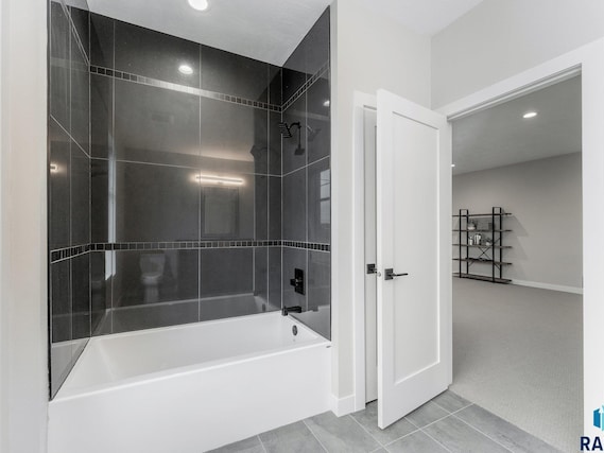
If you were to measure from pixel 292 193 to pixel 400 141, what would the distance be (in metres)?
0.97

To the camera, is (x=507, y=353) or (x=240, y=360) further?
(x=507, y=353)

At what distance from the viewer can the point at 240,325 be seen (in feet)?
7.51

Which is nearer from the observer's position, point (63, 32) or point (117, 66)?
point (63, 32)

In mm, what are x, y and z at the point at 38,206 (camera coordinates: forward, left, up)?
(1041, 1062, 81)

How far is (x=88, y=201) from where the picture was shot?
69.0 inches

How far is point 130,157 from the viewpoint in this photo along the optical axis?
196 centimetres

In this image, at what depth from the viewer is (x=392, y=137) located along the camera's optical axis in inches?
67.5

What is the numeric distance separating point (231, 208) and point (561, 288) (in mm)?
6706

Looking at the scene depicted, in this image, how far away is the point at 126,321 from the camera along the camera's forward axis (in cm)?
196

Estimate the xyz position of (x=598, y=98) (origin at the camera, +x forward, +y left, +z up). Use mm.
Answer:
(1348, -1371, 598)

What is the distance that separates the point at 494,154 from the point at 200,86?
5.71 meters

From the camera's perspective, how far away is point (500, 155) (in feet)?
18.6

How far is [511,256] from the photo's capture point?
6493 mm

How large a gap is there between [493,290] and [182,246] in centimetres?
604

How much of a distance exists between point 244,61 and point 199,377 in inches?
97.2

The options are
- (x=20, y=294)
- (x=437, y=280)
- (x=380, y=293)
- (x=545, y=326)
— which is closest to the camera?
(x=20, y=294)

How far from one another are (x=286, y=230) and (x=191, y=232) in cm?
82

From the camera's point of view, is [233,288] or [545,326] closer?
[233,288]

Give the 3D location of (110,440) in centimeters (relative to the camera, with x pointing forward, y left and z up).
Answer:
(124, 91, -102)

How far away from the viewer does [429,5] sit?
1.95 meters

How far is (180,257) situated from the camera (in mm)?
2133

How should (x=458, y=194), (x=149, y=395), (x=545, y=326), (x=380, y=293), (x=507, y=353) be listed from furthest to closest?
(x=458, y=194) > (x=545, y=326) > (x=507, y=353) > (x=380, y=293) > (x=149, y=395)
